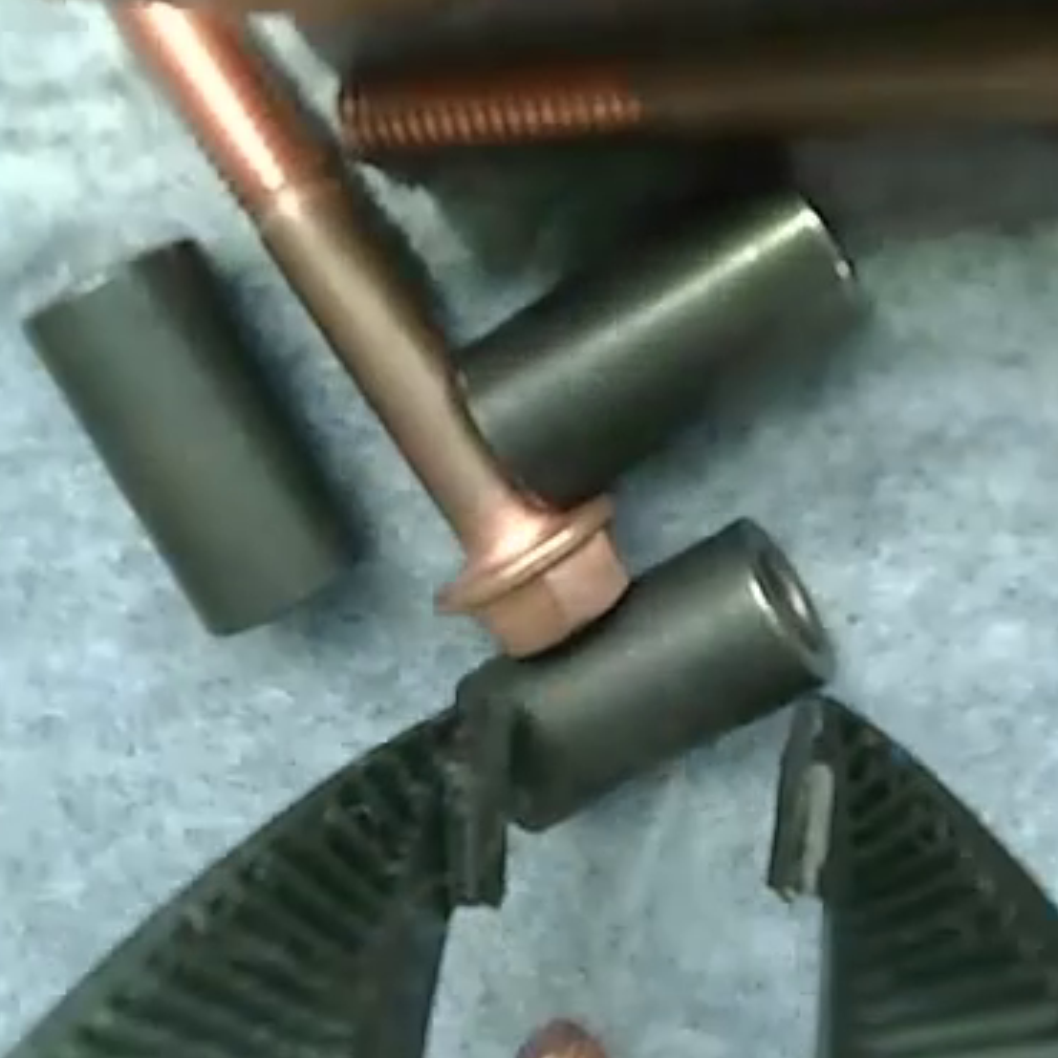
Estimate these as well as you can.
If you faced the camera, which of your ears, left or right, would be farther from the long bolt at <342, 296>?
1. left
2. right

1. left

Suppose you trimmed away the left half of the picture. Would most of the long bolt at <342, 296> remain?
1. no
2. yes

1. no

